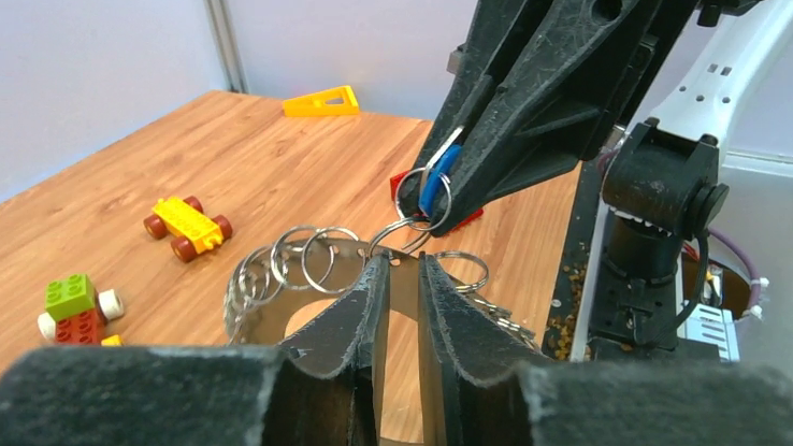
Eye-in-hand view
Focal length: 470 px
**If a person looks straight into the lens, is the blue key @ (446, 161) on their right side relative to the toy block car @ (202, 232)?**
no

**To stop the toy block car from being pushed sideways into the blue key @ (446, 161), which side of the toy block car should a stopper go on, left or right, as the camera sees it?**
right

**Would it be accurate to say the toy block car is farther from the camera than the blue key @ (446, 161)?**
yes

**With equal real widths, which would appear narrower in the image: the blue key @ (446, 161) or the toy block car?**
the toy block car

